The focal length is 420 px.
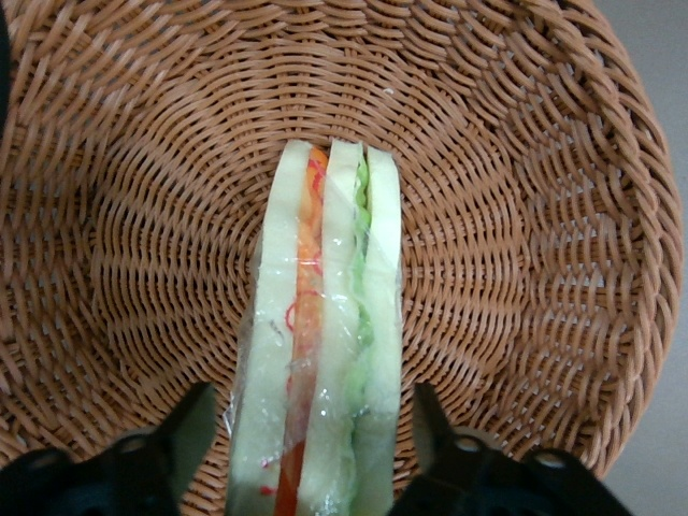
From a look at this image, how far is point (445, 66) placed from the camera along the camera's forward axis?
0.587 feet

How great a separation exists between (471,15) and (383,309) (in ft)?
0.383

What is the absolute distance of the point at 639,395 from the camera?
161 millimetres

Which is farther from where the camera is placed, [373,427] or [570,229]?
[570,229]

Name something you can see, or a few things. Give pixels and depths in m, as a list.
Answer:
- woven basket (516, 215): 0.193 m
- sandwich (323, 355): 0.121 m

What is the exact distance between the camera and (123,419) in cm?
20.3

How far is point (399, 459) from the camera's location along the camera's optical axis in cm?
21.1

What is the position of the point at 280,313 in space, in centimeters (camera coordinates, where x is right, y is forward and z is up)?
(-2.0, 12.6, -1.5)

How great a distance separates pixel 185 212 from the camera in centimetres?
19.5

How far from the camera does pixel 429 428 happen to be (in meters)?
0.122

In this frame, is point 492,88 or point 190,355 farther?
point 190,355

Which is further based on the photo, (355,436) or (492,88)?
(492,88)

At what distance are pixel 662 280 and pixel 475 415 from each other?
10.2 cm

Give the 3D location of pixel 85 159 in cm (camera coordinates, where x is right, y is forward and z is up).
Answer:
(-11.9, 18.8, 4.7)

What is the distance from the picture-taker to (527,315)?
0.200m

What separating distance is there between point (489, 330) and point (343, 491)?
0.119m

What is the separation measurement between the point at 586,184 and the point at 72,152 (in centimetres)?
21.8

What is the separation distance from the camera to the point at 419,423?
13.7 cm
